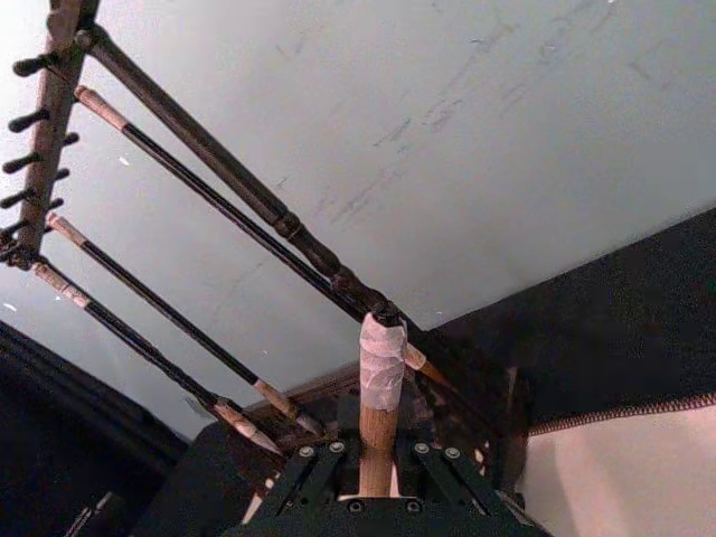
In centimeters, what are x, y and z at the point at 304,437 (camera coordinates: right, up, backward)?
(-4.4, -14.8, -38.3)

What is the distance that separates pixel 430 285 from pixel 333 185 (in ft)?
0.46

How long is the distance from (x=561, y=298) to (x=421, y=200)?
139 mm

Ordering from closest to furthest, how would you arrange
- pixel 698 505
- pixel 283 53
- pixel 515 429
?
pixel 698 505 < pixel 515 429 < pixel 283 53

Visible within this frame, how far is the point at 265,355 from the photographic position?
656mm

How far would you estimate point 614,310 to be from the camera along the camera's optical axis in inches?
11.72

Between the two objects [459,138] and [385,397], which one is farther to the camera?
[459,138]

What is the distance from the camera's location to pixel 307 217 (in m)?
0.44

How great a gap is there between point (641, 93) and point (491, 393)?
0.691 feet

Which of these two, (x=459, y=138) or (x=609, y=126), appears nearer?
(x=609, y=126)

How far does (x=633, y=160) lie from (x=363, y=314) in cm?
22.3

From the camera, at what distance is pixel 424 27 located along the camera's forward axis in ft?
0.96

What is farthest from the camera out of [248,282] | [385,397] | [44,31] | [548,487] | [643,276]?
[248,282]

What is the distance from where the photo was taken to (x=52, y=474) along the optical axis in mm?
901

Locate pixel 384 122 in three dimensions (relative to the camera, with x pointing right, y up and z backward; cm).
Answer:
(2.3, 11.5, -34.6)

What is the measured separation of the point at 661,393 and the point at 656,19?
0.21 m

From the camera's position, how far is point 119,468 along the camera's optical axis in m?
0.97

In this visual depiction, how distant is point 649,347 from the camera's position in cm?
25.8

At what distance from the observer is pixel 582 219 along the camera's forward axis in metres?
0.34

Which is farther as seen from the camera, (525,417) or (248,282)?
(248,282)

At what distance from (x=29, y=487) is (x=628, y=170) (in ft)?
3.73

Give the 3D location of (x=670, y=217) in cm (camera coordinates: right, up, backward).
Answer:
(22.9, 3.7, -31.7)

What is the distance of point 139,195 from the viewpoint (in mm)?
511
